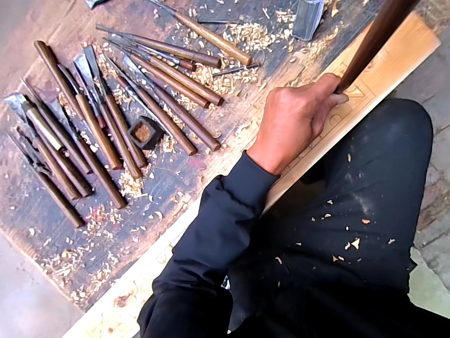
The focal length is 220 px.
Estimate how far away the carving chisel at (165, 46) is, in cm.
39.8
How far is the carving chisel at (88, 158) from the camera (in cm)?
43.9
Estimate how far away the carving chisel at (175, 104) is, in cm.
40.1
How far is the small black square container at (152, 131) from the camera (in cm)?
41.1
